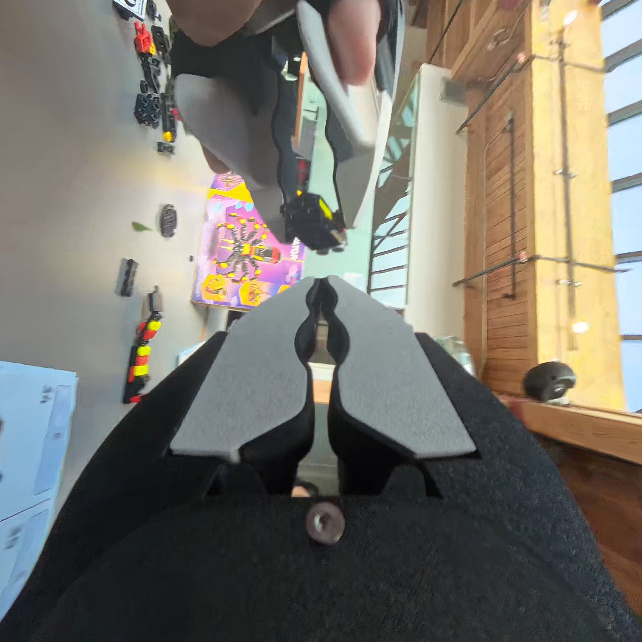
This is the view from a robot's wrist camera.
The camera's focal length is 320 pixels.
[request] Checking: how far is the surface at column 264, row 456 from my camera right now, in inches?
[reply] The surface at column 264, row 456 sits 2.7 in from the camera.
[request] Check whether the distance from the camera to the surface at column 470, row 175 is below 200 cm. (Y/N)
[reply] N
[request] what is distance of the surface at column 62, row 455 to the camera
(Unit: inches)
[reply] From the viewpoint of this photo, the surface at column 62, row 455 is 7.4 in away.
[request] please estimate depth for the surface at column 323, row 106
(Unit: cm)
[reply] In camera coordinates, the surface at column 323, row 106 has a depth of 432.5 cm.
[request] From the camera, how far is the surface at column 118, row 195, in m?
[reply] In camera coordinates, the surface at column 118, row 195 has a depth of 0.217 m.
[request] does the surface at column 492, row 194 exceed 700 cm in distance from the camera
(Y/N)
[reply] N
